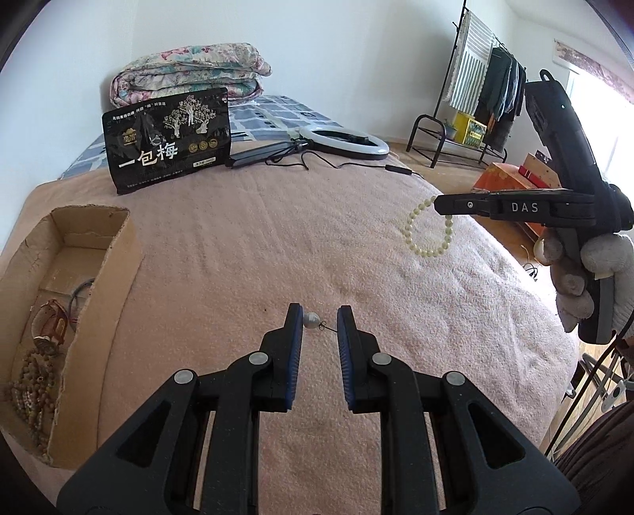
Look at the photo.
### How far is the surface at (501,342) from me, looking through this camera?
227 mm

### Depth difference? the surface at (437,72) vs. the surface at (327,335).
1416 mm

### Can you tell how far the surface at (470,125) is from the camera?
1673 mm

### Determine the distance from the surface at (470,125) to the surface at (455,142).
246 mm

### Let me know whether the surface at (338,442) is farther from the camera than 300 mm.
no

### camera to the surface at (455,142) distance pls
1766 mm

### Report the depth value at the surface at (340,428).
150 mm

